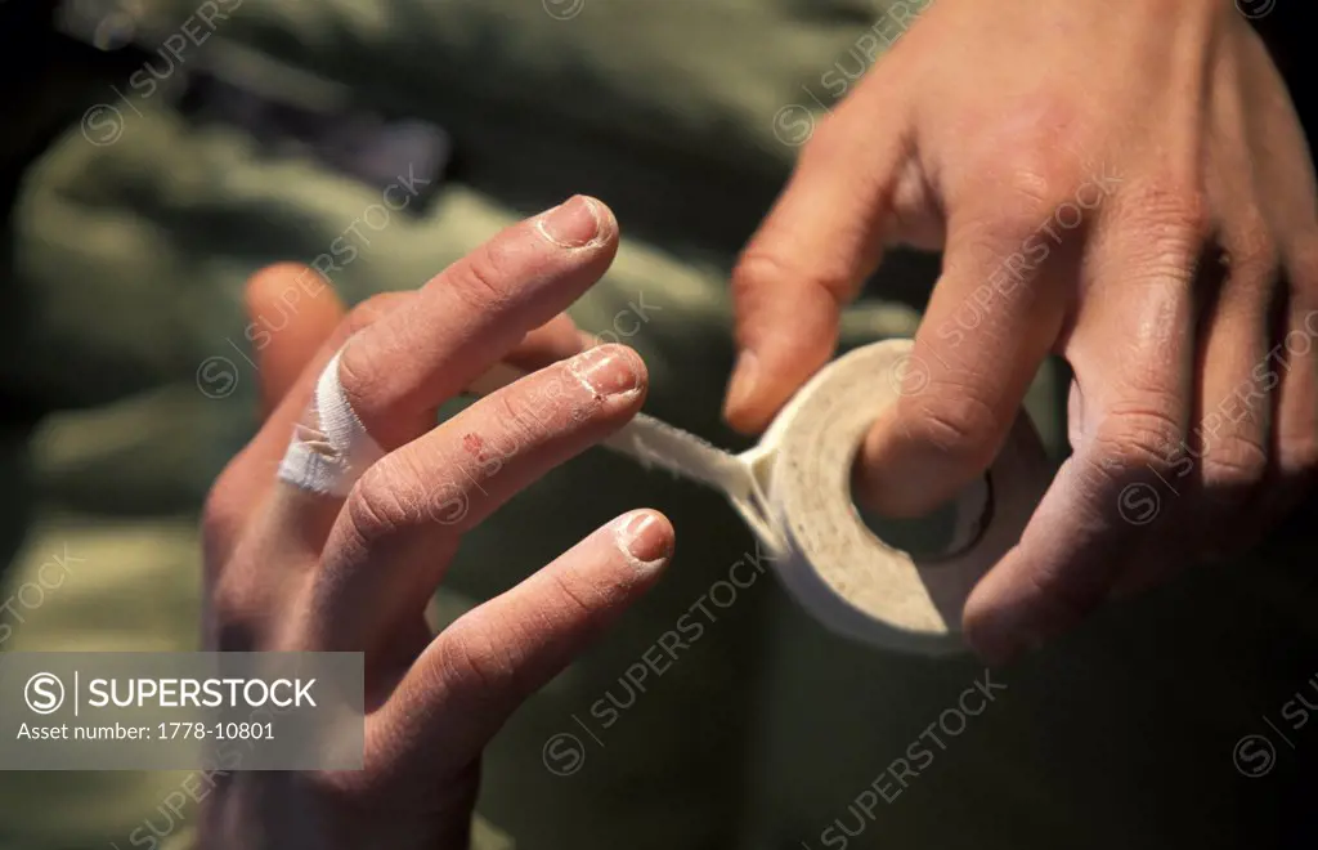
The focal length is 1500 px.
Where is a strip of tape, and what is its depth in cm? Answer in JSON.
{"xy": [328, 442], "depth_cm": 30.7}
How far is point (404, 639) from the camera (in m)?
0.32
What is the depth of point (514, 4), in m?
0.39
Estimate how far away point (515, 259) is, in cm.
29.1
